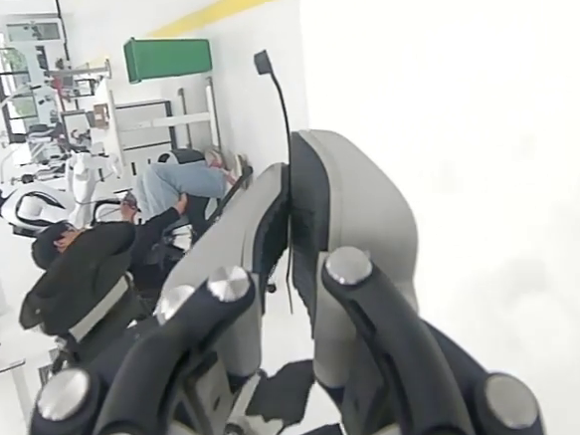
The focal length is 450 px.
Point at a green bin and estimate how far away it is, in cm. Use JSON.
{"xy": [149, 60], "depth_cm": 242.7}
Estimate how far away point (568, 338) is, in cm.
28.0
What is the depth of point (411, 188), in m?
0.387
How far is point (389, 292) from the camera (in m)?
0.083
